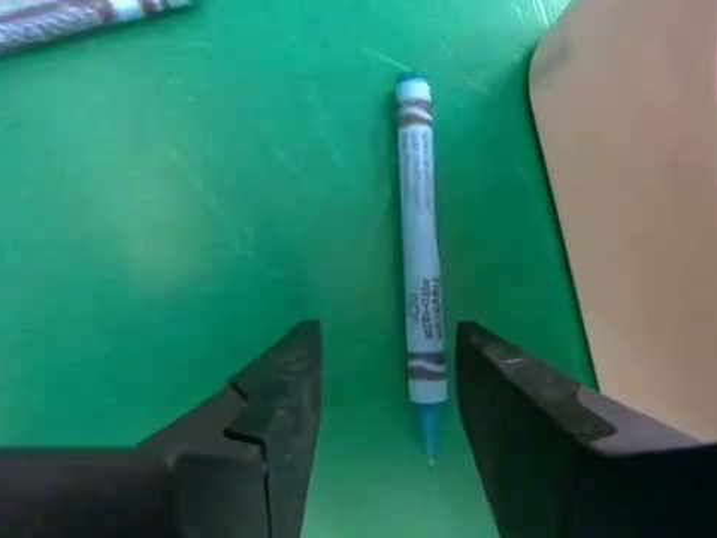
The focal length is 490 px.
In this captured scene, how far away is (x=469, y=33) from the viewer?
12.9 centimetres

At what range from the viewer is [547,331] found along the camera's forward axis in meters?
0.127

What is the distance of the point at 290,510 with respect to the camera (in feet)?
0.238

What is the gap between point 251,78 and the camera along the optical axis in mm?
116

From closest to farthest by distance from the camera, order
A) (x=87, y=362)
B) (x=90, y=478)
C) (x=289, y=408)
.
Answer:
(x=90, y=478) < (x=289, y=408) < (x=87, y=362)

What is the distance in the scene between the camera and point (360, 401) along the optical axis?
0.379 feet

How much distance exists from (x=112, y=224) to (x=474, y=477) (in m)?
0.104

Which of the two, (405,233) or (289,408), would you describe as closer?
(289,408)

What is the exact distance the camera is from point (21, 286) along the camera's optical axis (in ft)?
0.336

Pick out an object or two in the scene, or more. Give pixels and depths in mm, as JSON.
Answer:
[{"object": "green desk", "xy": [103, 254], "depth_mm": 106}, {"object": "slim blue paper-wrapped crayon", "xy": [418, 292], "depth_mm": 116}, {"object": "white plastic tray", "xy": [655, 224], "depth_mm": 95}]

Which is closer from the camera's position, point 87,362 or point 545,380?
point 545,380

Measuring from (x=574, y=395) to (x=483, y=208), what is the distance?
0.064 m

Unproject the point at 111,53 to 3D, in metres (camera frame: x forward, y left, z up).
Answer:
(0.109, 0.057, 0.050)

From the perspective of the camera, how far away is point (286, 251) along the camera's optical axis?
0.114m

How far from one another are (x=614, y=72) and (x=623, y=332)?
0.057m

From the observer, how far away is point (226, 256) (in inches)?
4.39

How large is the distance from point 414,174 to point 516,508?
0.074 metres

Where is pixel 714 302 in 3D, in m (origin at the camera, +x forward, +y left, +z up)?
(0.085, -0.062, -0.006)
